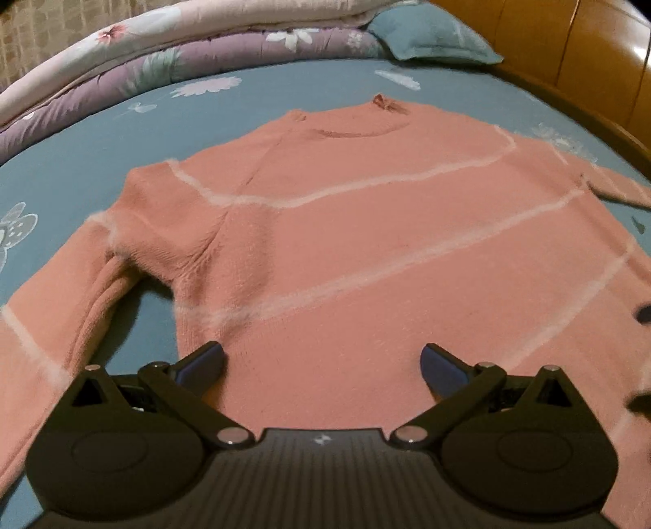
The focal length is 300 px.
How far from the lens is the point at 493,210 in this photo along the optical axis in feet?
0.745

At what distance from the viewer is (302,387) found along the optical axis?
132 millimetres

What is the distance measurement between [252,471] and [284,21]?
0.872 meters

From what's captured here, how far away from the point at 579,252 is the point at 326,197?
23.3 centimetres

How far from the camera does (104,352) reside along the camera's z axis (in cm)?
13.8

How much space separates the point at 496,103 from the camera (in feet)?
1.660

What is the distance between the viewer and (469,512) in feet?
0.117

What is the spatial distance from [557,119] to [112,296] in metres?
0.926

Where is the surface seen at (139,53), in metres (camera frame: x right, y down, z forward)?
(-0.425, -0.512, 0.466)

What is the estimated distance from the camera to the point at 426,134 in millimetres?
319

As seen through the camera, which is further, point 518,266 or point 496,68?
point 496,68

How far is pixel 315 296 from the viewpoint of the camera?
16.7cm

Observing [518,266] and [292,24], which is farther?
[292,24]

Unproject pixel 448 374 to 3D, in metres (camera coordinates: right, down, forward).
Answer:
(0.051, 0.040, 0.110)

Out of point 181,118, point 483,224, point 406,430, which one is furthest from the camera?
point 181,118

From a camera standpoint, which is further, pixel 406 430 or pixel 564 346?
pixel 564 346

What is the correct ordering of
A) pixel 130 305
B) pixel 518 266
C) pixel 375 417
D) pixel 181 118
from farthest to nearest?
pixel 181 118 > pixel 518 266 > pixel 130 305 > pixel 375 417

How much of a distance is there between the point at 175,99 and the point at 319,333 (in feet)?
1.737

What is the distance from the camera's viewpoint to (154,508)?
0.113ft

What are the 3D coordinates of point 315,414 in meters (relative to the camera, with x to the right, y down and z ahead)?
(-0.003, 0.062, 0.124)

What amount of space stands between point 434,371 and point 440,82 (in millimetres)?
687

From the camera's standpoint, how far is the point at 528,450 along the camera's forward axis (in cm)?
4.6

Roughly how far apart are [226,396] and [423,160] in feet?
0.878
